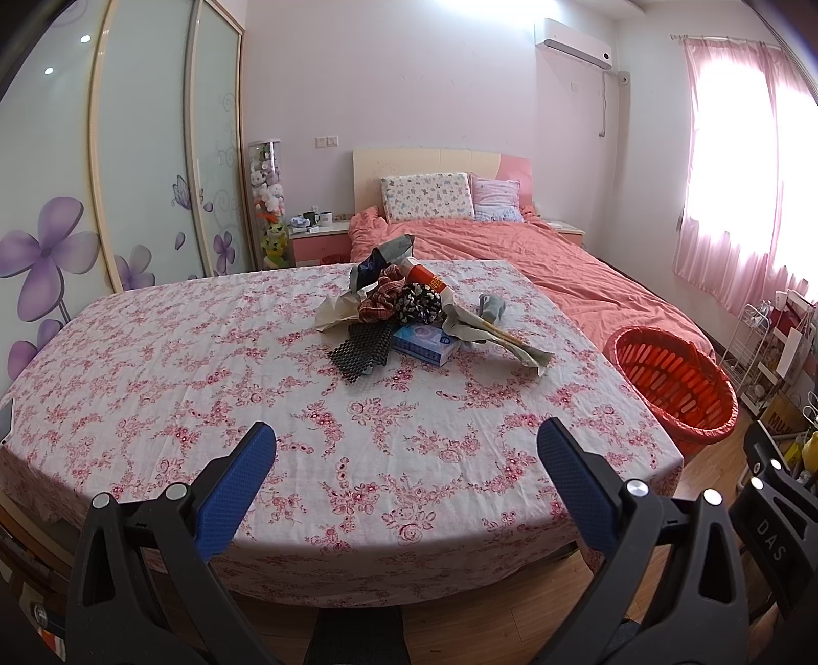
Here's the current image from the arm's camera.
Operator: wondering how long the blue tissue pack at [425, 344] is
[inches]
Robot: 3.0in
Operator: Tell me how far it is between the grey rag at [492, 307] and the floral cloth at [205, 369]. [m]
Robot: 0.403m
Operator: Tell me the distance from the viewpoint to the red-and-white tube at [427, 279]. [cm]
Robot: 43.8cm
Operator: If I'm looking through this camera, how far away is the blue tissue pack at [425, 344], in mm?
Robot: 378mm
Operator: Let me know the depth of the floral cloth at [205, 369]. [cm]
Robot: 35.6cm
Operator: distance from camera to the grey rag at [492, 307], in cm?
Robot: 42.9cm
